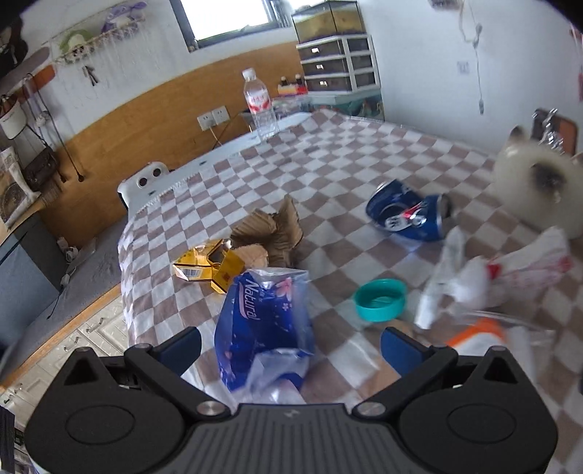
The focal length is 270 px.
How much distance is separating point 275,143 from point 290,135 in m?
0.05

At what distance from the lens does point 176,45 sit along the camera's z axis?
96.2 cm

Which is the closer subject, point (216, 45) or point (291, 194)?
point (291, 194)

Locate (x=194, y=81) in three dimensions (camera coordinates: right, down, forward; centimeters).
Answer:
(-50.5, -96.6, 112.0)

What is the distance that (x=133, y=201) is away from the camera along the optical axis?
28.34 inches

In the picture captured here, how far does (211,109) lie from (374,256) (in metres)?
1.36

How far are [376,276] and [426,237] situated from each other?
0.244 feet

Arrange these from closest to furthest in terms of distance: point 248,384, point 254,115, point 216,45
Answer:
point 248,384 → point 254,115 → point 216,45

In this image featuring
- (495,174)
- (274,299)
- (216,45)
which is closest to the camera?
(274,299)

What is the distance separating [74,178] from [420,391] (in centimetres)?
155.2

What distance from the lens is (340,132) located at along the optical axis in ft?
2.03

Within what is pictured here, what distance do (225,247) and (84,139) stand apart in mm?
1273

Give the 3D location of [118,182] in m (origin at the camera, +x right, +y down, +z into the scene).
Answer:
(-0.901, -0.439, 1.163)

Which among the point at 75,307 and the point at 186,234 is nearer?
the point at 186,234

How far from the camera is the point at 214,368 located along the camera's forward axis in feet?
0.81

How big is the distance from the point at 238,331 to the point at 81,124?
1415 mm

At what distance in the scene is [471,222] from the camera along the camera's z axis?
0.962ft

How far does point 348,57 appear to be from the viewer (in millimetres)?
914

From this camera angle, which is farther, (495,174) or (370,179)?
(370,179)

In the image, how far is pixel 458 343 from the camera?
17.1 cm

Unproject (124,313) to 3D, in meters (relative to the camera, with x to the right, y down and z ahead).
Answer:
(-0.275, 0.078, 0.386)

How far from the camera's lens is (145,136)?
3.720ft

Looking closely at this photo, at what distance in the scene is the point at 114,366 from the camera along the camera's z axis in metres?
0.08
